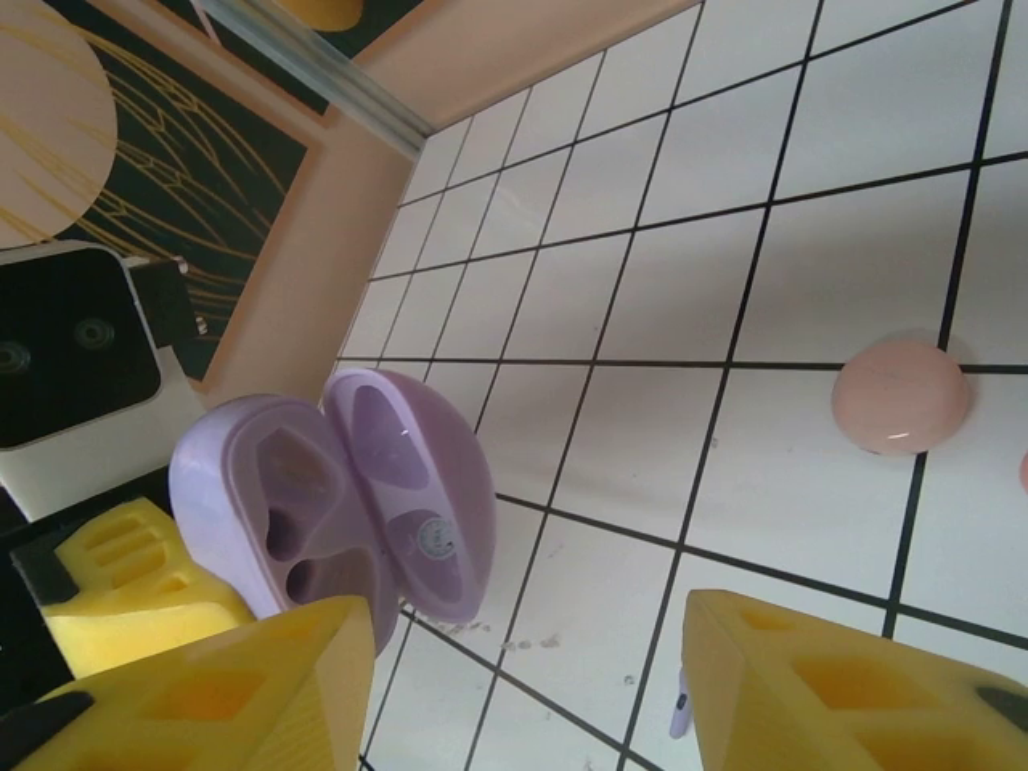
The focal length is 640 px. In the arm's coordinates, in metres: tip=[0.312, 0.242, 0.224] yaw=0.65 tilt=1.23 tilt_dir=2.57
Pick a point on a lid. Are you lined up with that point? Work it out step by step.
Lid: pixel (415, 490)
Spot straight below the gripper: (964, 746)
Offset right in the picture ≈ -0.013 m
Offset up in the picture ≈ 0.022 m
Picture right, in the arm's axes = (cos(yaw), sin(yaw)) = (cos(0.65), sin(0.65)) = (0.796, 0.605)
Picture up, in the arm's axes = (-sin(yaw), cos(yaw)) = (-0.605, 0.796)
Move = offset right · picture right + offset up · picture up = -0.013 · (0.796, 0.605) + 0.022 · (-0.605, 0.796) = (-0.024, 0.010) m
Goal = tip + move = (0.312, 0.242) + (-0.024, 0.010) = (0.288, 0.252) m
Length of the move = √((-0.024)² + 0.010²) = 0.026 m
Lined up (within 0.02 m)? 0.026 ≥ 0.02, so no
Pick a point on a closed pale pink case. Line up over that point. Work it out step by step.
Closed pale pink case: pixel (898, 395)
Spot straight below the gripper: (964, 746)
Offset right in the picture ≈ 0.029 m, ignoring height (the point only appears left of the landing spot because of the viewpoint)
Offset up in the picture ≈ 0.119 m
Picture right, in the arm's axes = (cos(yaw), sin(yaw)) = (cos(0.65), sin(0.65)) = (0.796, 0.605)
Picture up, in the arm's axes = (-sin(yaw), cos(yaw)) = (-0.605, 0.796)
Move = offset right · picture right + offset up · picture up = 0.029 · (0.796, 0.605) + 0.119 · (-0.605, 0.796) = (-0.049, 0.112) m
Goal = tip + move = (0.312, 0.242) + (-0.049, 0.112) = (0.263, 0.354) m
Length of the move = √((-0.049)² + 0.112²) = 0.122 m
Already lined up (within 0.02 m)? 0.122 ≥ 0.02, so no
